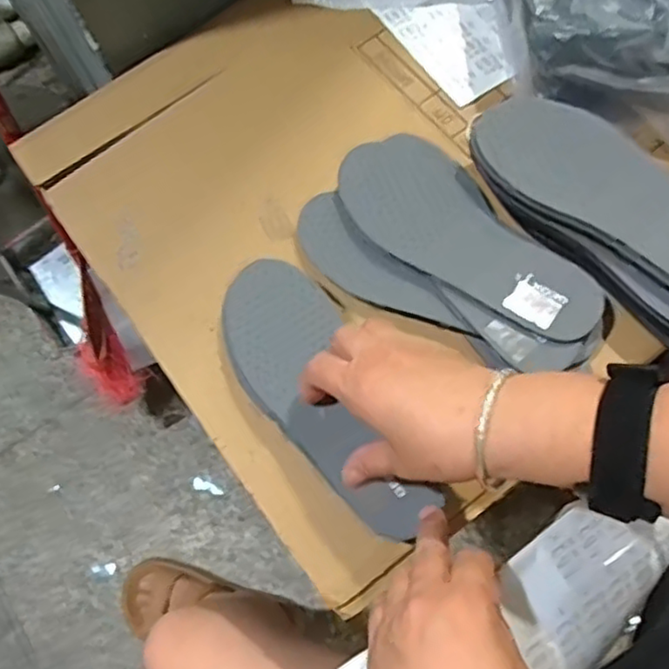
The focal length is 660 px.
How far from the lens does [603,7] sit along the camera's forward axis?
17.05 inches

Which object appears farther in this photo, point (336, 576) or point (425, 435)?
point (336, 576)

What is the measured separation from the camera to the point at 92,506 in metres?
0.99

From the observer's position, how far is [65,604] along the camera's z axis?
37.25 inches

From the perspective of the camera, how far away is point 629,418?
28.0cm

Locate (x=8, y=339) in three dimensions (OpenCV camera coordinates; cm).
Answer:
(-53.7, 0.8, 108.9)

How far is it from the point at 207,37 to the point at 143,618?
72.0 centimetres

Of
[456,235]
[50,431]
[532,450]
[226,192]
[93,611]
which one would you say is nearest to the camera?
[532,450]

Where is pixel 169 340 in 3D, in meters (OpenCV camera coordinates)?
(-0.114, 0.004, 0.455)

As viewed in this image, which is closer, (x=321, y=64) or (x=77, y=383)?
(x=321, y=64)

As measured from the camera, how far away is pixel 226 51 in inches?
21.86

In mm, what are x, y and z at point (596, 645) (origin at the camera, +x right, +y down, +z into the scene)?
(137, 163, 347)

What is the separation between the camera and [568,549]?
0.36m

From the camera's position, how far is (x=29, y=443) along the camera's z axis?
3.391ft

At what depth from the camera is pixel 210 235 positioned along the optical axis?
0.49 meters

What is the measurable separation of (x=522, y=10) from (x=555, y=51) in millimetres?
39

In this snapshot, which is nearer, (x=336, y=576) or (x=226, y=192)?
(x=336, y=576)

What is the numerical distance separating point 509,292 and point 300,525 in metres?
0.20

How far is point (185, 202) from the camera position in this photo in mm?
502

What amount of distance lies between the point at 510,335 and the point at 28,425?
34.39 inches

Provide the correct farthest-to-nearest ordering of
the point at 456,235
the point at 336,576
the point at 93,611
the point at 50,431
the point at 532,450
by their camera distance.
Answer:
the point at 50,431 → the point at 93,611 → the point at 456,235 → the point at 336,576 → the point at 532,450

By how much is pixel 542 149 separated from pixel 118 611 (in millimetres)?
854

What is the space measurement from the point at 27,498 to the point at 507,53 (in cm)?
90.9
